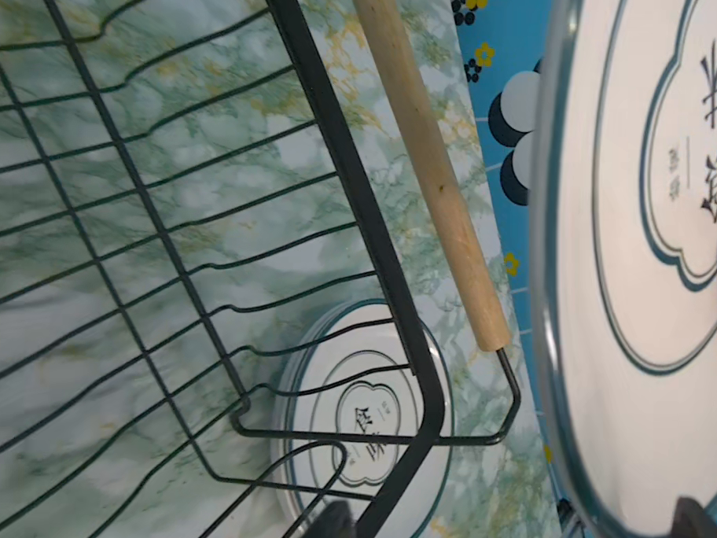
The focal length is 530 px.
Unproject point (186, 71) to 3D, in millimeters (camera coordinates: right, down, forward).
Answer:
(-110, -129, 401)

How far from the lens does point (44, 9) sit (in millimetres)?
347

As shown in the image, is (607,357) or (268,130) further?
(268,130)

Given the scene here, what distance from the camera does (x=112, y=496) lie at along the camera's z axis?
339 mm

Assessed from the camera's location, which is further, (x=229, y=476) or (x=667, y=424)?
(x=229, y=476)

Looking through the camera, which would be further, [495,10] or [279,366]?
[495,10]

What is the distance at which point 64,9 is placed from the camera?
35.4 cm

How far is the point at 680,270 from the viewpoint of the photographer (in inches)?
4.81

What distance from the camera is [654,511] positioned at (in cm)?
11.3

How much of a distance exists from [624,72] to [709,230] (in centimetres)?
7.1

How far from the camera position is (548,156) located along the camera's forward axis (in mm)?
76

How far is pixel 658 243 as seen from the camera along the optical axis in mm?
112

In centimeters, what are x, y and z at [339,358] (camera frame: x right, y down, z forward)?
(-0.8, 6.0, 41.8)

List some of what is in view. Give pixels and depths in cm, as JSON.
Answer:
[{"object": "large white plate", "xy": [686, 152], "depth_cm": 11.3}]

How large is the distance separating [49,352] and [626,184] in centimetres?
31.0

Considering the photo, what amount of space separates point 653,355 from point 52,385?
0.303 m

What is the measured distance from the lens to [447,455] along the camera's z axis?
0.480 meters

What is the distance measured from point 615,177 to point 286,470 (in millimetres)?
318
